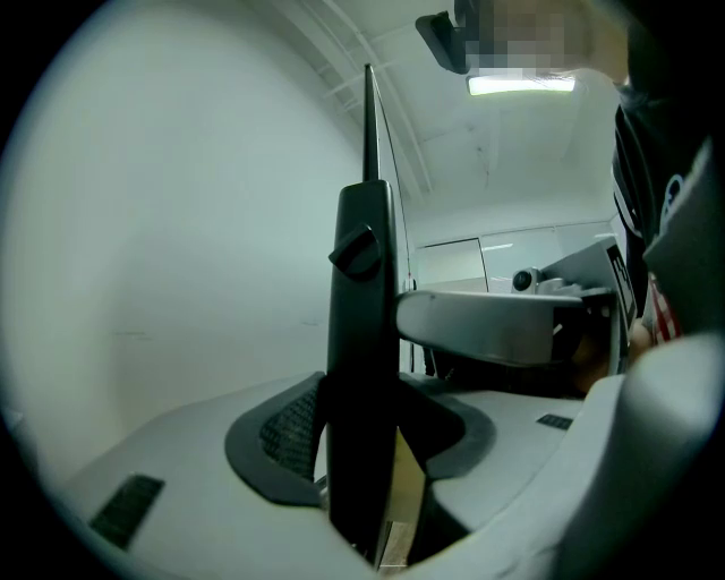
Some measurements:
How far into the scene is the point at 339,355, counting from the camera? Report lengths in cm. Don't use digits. nine centimetres
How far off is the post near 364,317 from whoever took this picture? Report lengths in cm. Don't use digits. nine centimetres
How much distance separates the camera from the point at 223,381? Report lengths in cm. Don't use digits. forty-one centimetres
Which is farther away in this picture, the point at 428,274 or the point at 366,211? the point at 428,274
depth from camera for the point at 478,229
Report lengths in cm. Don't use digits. two hundred sixteen centimetres
